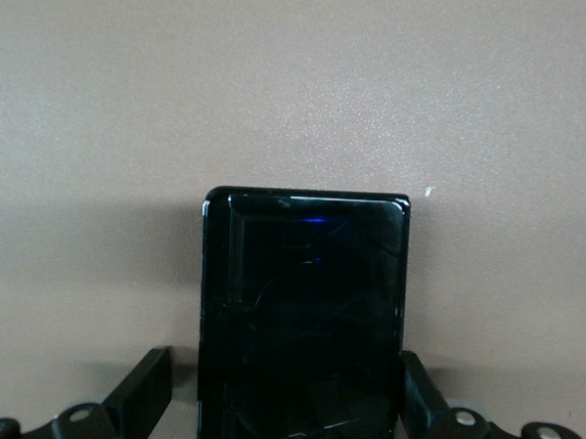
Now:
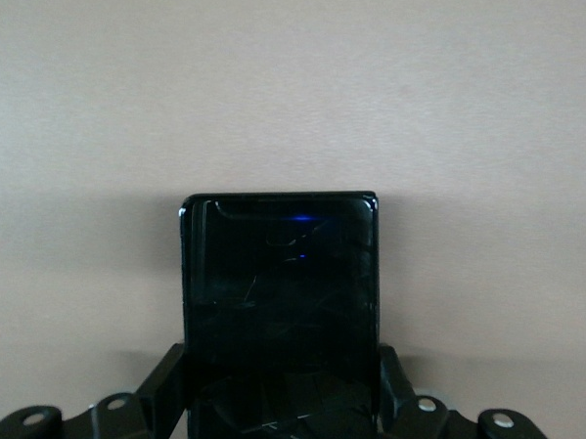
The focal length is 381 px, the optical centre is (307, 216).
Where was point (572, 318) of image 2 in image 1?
out of view
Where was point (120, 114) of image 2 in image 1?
[220, 63]
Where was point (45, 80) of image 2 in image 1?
[140, 27]
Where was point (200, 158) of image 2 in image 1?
[304, 110]
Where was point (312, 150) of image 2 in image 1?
[425, 101]
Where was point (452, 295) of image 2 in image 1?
[572, 258]
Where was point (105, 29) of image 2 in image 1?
out of view
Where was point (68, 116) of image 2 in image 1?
[164, 65]
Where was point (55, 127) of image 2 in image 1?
[149, 77]
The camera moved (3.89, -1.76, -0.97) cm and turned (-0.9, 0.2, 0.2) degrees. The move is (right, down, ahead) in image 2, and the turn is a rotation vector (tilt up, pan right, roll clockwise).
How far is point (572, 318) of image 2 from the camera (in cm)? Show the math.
In image 1: out of view, so can't triangulate
Depth ~ 14.4 cm
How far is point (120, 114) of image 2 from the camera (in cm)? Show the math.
In image 1: (220, 63)
Lens distortion: small
Without the rotation = (220, 63) rotated by (0.9, -0.2, -0.2) degrees = (217, 56)
Parallax in x = 217 - 120 = 97 px
Pixels from centre = 217 - 307 = -90 px
Depth = (focal length * move right - pixels from centre * move ahead) / parallax = (381 * 3.89 - (-90) * (-0.97)) / 97 = (1482.09 - 87.3) / 97 = 1394.79 / 97 = 14.4 cm
